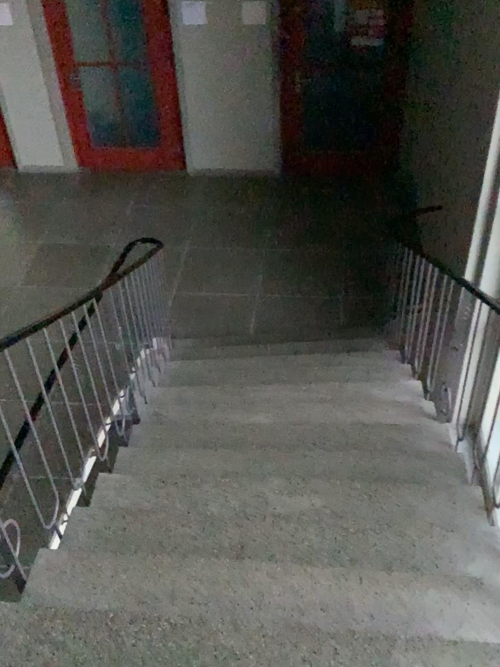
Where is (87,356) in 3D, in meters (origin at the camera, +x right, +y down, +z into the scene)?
(-0.70, 0.10, 3.26)

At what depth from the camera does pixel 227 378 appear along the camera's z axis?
4.67 metres

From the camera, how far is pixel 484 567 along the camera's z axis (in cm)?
259

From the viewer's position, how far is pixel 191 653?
2.11 metres

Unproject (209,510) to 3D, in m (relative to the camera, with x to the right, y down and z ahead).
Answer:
(-0.16, 0.71, 3.01)

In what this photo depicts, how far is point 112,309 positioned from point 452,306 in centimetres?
171

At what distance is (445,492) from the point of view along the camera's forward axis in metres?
3.20

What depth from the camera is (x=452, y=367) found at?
3858 millimetres

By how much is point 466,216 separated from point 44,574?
3.54m

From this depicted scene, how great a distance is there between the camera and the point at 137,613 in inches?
90.2

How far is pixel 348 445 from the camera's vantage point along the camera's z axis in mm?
3695

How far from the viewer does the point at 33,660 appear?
2040 millimetres

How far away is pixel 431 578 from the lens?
2.52 metres

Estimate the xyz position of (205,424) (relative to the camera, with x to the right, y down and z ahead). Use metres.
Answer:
(-0.23, 0.48, 3.95)

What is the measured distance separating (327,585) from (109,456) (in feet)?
4.61
